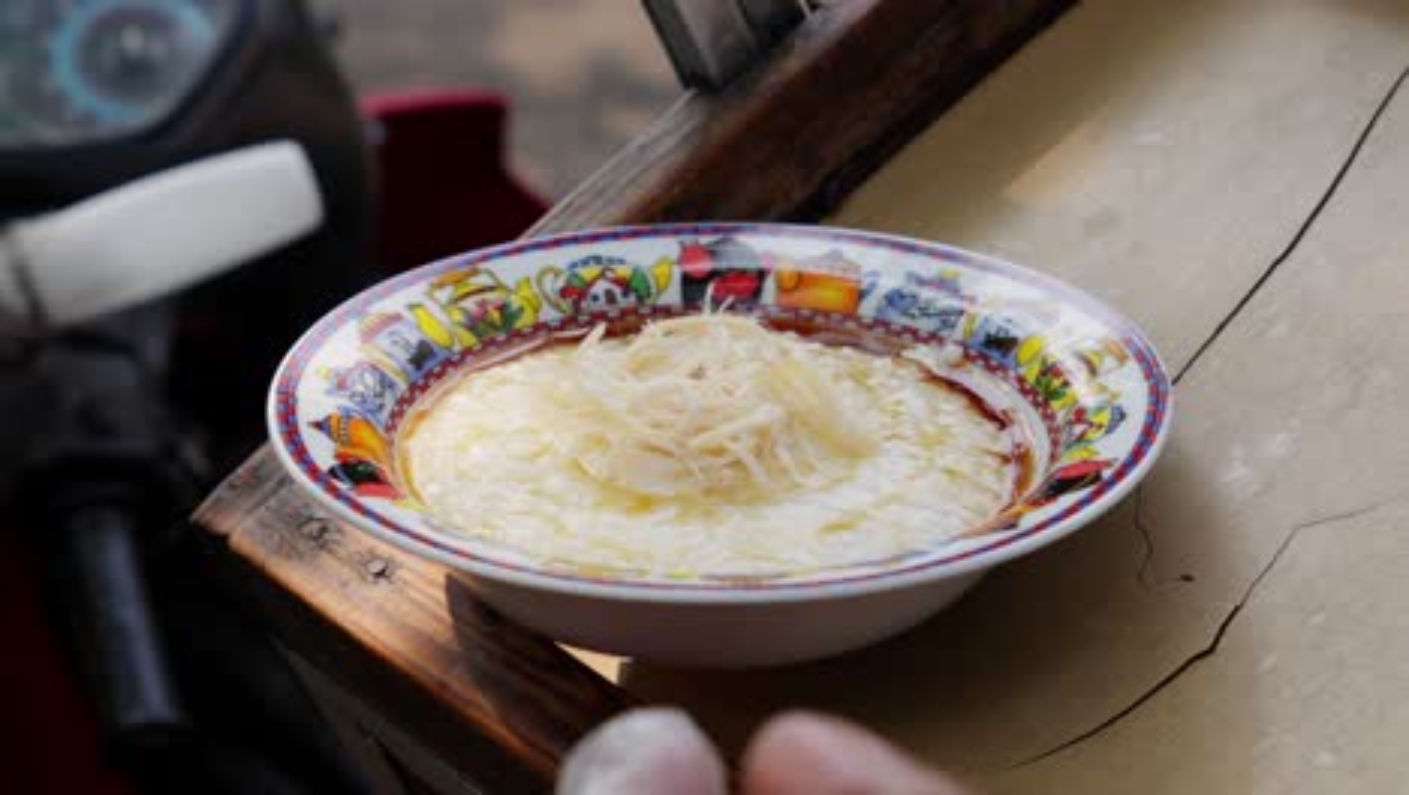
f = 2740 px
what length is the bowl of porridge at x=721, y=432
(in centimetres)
19.6 cm.

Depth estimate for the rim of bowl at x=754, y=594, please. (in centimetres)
52.5 cm.

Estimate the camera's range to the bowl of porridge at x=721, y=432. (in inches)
22.9 in.

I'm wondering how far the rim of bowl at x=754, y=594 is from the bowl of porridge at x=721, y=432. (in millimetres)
66 mm.

